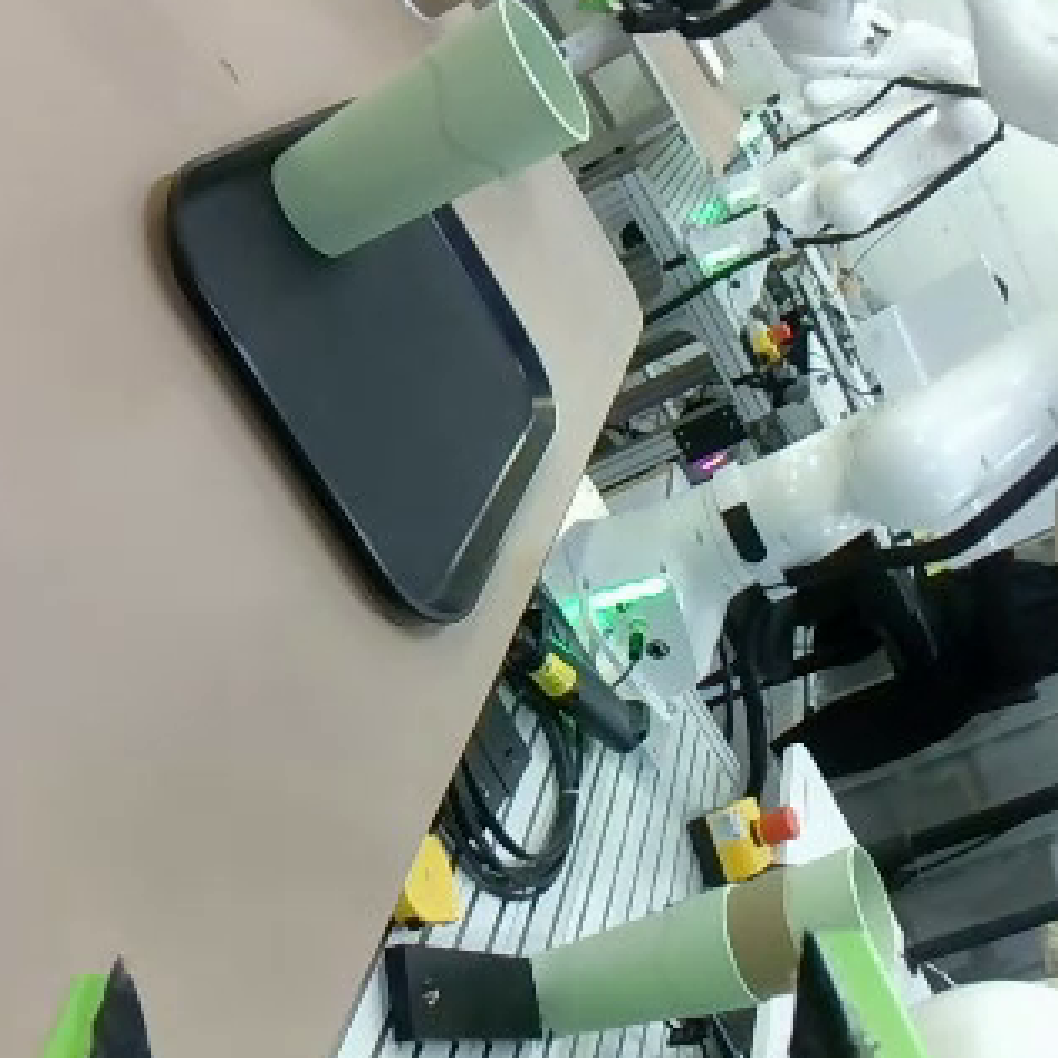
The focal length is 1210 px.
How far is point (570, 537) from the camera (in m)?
1.167
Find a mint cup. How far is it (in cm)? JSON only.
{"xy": [487, 102], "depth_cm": 55.5}
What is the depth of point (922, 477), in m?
0.986
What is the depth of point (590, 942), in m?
0.823
